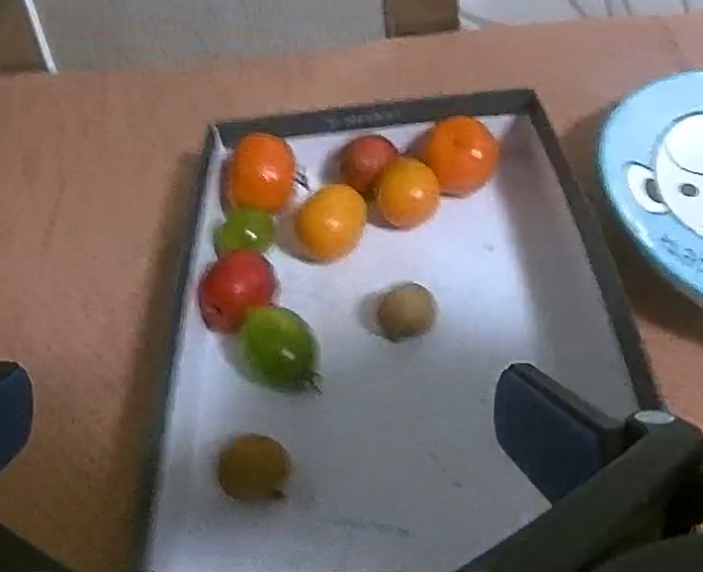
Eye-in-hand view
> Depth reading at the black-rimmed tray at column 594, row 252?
11.7 in
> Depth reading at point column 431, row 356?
12.2 in
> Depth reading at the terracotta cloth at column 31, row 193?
16.6 in
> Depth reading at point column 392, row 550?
9.9 in
